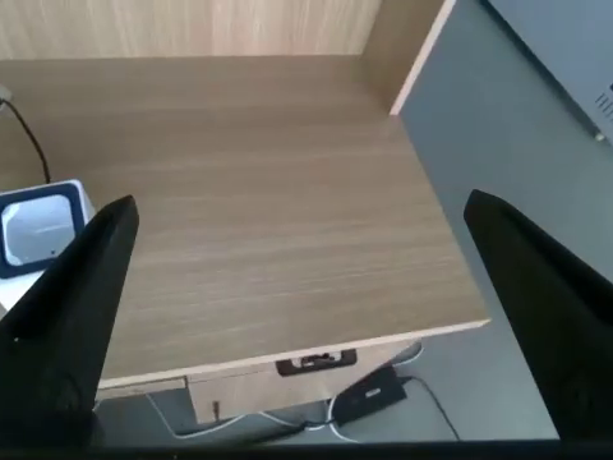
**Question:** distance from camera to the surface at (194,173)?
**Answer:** 537 millimeters

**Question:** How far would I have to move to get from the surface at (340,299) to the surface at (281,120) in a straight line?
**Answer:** 286 millimeters

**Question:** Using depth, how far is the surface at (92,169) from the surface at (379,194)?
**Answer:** 383 millimeters

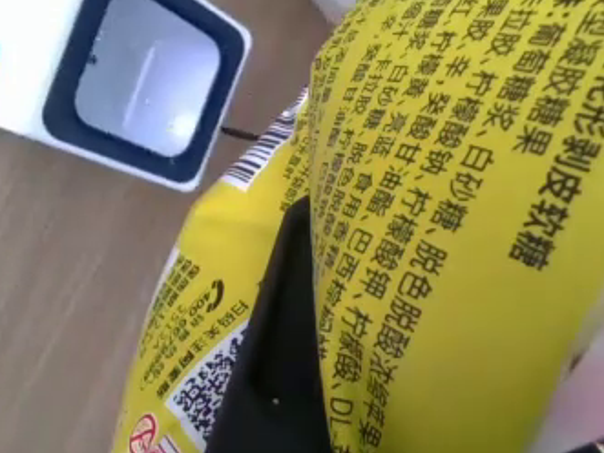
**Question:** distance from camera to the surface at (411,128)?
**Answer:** 73 millimeters

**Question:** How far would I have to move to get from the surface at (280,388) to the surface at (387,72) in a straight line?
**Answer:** 46 millimeters

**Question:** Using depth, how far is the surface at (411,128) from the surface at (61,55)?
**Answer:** 223 millimeters

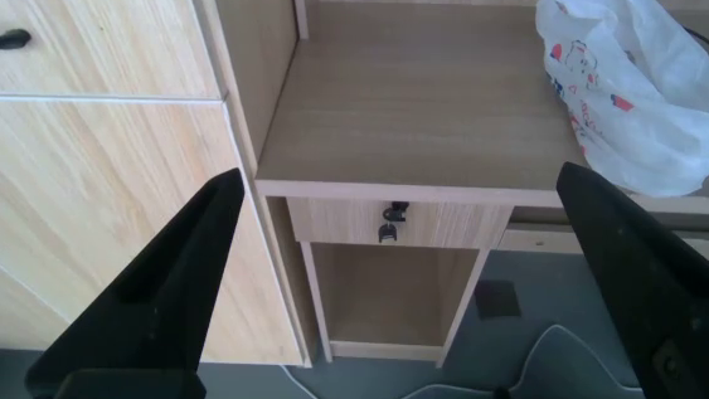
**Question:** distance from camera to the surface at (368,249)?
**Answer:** 1081 millimeters

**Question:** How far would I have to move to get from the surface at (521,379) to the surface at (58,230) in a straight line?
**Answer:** 1010 millimeters

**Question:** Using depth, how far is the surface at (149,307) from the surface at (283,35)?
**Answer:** 576 millimeters

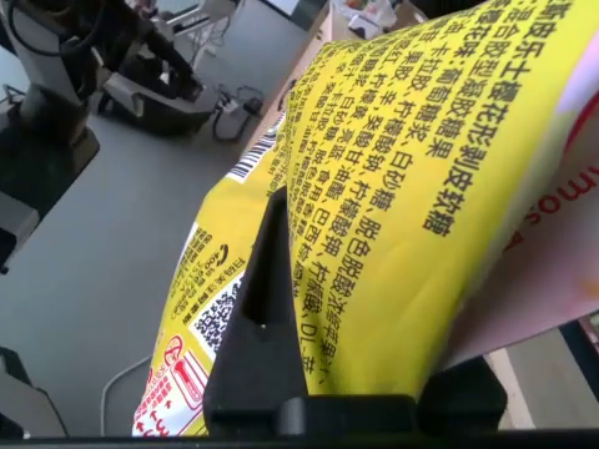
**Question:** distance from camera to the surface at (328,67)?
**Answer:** 103 millimeters

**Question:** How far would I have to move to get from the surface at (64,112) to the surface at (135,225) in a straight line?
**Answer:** 1084 millimeters

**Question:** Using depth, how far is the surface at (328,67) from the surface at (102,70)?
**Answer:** 564 millimeters

